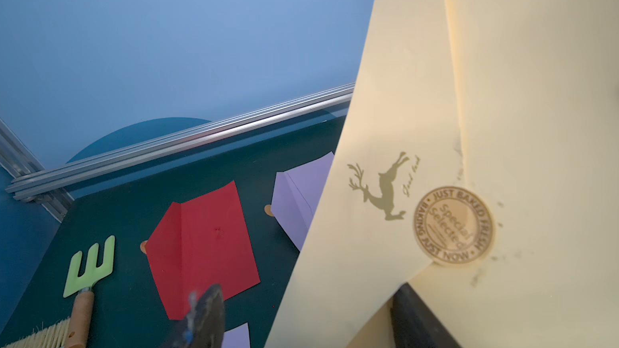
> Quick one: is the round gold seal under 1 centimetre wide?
No.
